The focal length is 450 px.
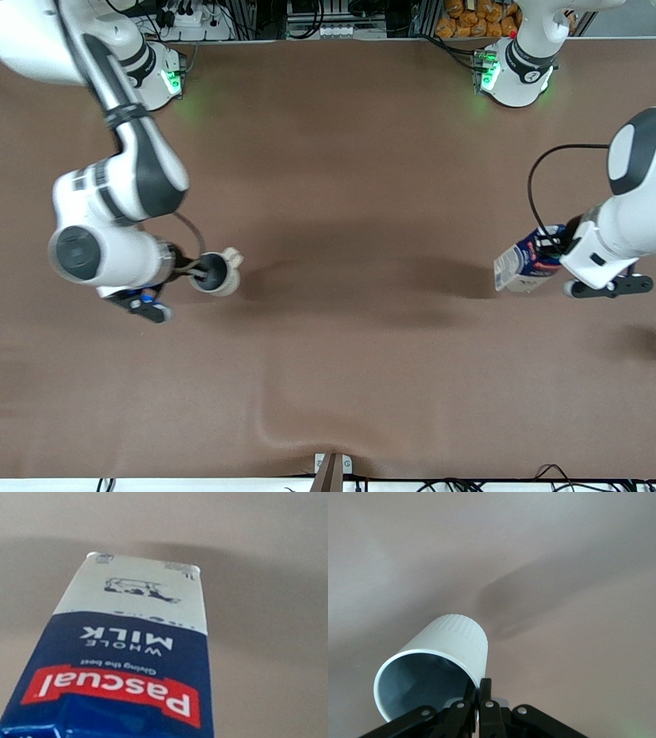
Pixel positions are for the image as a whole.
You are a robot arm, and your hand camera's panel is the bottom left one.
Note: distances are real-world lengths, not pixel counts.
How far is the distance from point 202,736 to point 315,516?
1.019 ft

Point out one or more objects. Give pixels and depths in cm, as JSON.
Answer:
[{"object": "milk", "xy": [131, 675], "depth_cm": 14.9}]

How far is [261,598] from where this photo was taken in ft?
1.364

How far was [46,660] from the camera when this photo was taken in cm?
15.3

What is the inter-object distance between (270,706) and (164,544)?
7.66 inches

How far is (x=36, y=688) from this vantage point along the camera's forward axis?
13.8 centimetres

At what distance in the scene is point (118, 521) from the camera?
386mm

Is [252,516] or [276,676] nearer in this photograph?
[252,516]

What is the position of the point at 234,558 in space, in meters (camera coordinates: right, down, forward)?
(0.061, -0.050, 0.402)

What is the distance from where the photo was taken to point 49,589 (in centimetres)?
40.5

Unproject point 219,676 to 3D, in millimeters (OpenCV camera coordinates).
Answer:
(54, 60, 442)

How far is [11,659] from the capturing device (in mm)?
427

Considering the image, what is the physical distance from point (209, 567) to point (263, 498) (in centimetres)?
7.2

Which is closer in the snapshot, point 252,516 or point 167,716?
point 167,716

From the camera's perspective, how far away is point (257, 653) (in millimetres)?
435

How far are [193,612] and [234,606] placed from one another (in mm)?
216

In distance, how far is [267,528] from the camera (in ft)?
1.293

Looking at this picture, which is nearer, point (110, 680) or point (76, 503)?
point (110, 680)
